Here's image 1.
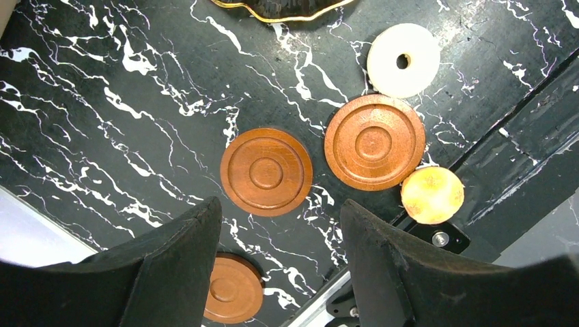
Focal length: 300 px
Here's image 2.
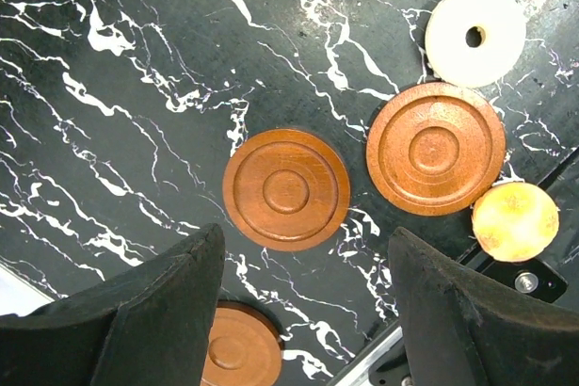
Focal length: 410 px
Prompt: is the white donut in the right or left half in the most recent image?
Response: right

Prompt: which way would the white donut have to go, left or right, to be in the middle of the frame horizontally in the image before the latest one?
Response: left

